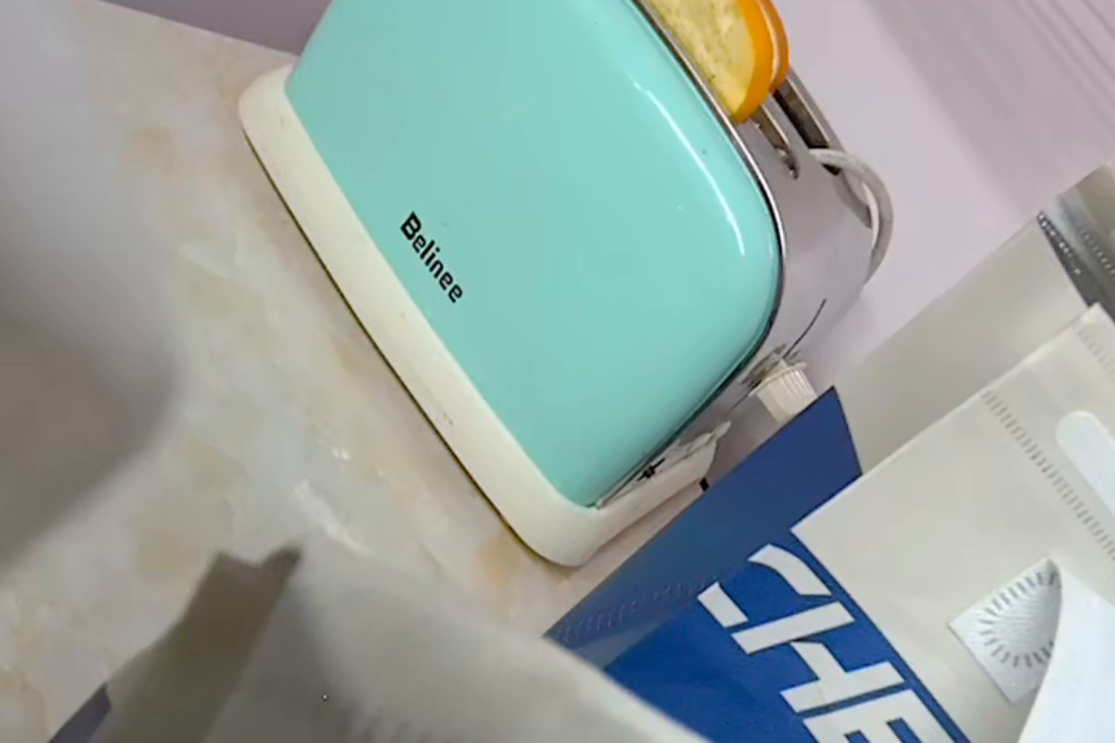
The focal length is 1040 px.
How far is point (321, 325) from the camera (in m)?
0.49
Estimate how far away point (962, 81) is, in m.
0.58
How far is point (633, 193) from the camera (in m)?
0.43
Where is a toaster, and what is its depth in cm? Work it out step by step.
Pixel: (595, 258)
Endpoints: (375, 343), (694, 74)
Apparent size = sqrt((694 - 375)^2 + (343 - 74)^2) = 417 px
Physical size: about 18.6 cm
Distance from the camera = focal length * physical size / apparent size = 1040 * 18.6 / 417 = 46.4 cm
